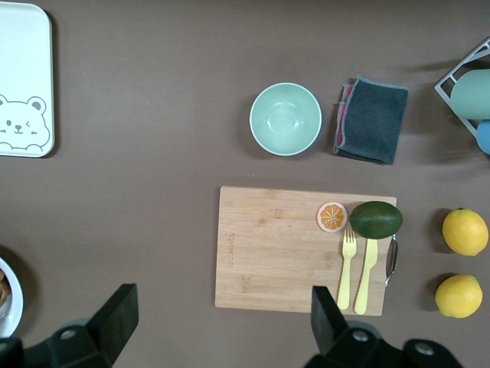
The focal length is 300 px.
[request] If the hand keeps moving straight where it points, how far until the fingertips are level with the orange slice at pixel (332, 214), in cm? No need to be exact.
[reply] 38 cm.
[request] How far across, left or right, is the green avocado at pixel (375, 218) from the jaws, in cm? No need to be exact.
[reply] 23 cm right.
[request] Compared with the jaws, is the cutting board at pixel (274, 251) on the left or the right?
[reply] Right.
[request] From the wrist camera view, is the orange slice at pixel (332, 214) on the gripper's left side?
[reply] No.
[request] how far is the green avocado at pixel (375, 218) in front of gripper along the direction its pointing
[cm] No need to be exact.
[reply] 33 cm.
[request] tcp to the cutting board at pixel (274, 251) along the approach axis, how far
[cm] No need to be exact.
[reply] 39 cm.
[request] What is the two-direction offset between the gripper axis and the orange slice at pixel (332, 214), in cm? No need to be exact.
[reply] 17 cm right, 4 cm down.
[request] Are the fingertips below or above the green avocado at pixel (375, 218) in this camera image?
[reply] Below.
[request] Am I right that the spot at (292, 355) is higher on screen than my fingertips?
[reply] No.
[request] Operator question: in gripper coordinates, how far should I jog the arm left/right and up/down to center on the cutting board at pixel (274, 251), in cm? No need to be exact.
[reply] 7 cm right, 11 cm down.
